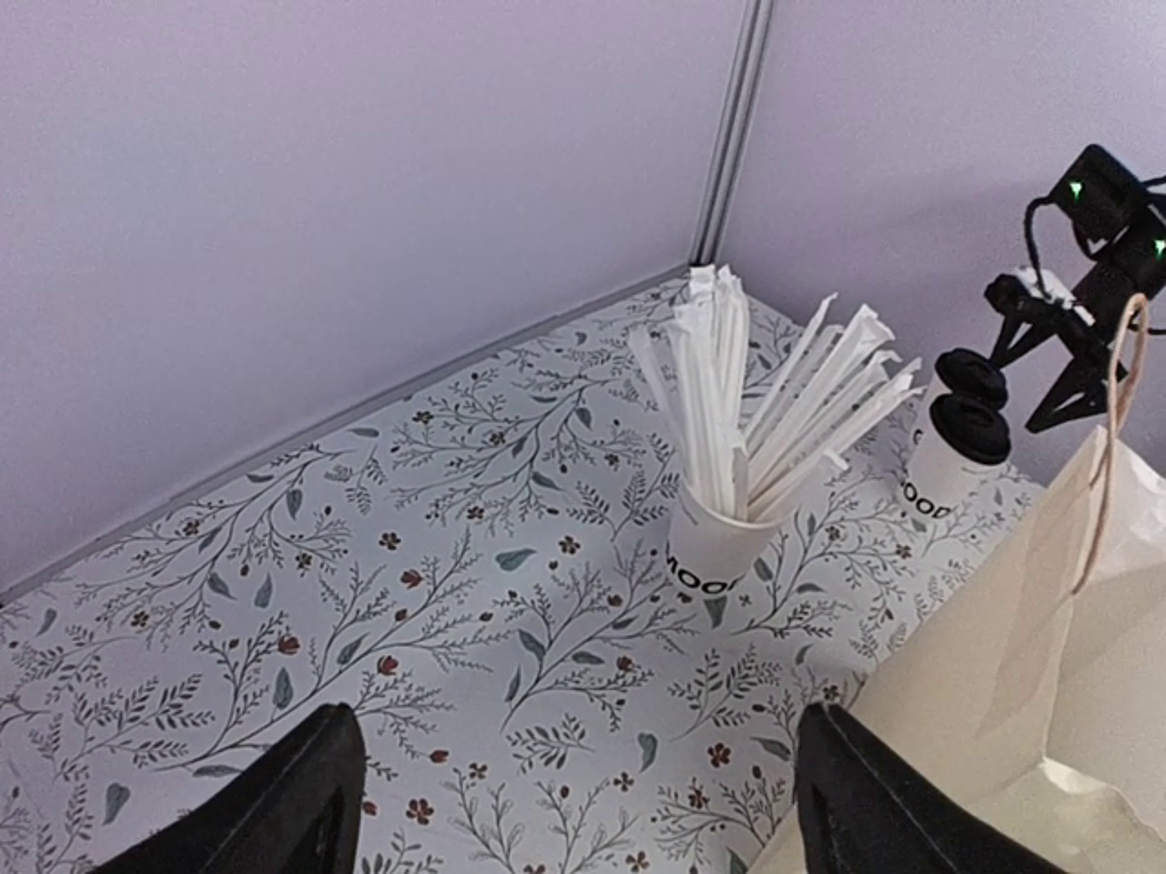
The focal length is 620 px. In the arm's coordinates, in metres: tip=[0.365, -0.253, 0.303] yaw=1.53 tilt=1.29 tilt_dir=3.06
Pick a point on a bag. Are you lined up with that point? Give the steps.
Bag: at (1022, 700)
Going straight down, the gripper lands: below the image
Offset right in the image ≈ 0.150 m
Offset up in the image ≈ 0.019 m
Image right, in the arm's axes = (cos(yaw), sin(yaw)) = (cos(1.53), sin(1.53)) = (0.041, 0.999)
Image up, in the arm's axes = (-sin(yaw), cos(yaw)) = (-0.999, 0.041)
Move = offset right × image right + offset up × image up = 0.150 × (0.041, 0.999) + 0.019 × (-0.999, 0.041) = (-0.013, 0.151) m
Target = tip + move = (0.365, -0.253) + (-0.013, 0.151) = (0.352, -0.102) m
Length of the move = √((-0.013)² + 0.151²) = 0.152 m
Lined up (within 0.02 m)? 0.152 ≥ 0.02, so no
